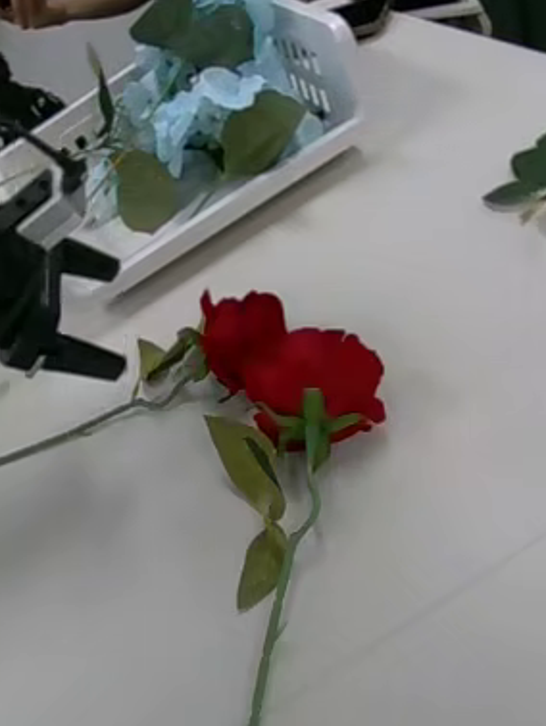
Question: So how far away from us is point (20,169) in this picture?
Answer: approximately 0.887 m

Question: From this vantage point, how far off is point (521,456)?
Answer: approximately 0.469 m

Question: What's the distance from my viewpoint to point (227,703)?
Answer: approximately 0.422 m

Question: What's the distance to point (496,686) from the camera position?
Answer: approximately 0.378 m

